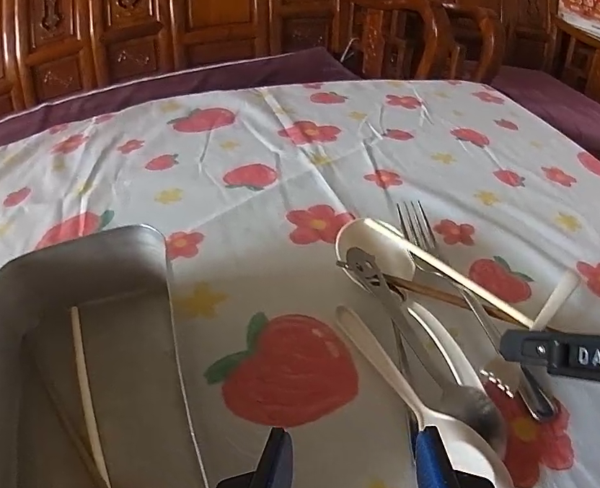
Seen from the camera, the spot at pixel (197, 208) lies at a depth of 37.1 centimeters.
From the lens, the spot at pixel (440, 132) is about 51.1 centimeters away.
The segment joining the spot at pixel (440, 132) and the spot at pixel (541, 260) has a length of 24.2 centimeters.
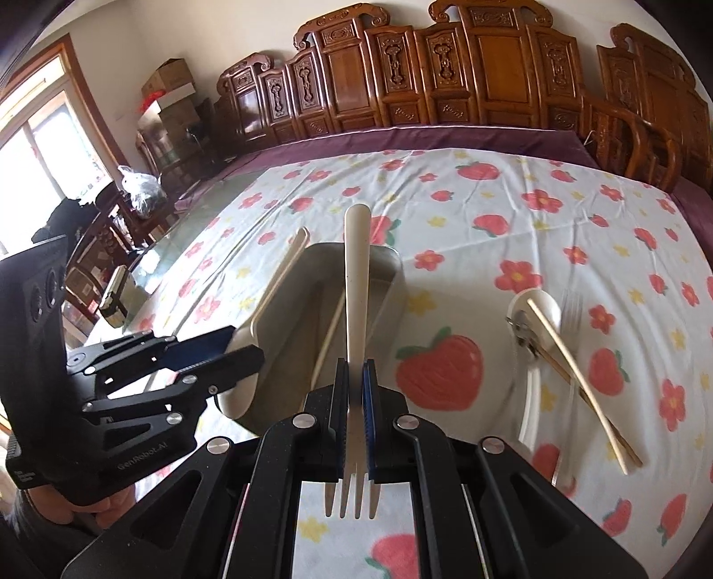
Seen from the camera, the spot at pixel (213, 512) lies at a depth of 4.3 centimeters.
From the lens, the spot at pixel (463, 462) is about 6.6 centimeters away.
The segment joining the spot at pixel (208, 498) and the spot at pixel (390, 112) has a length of 133.3 centimeters.
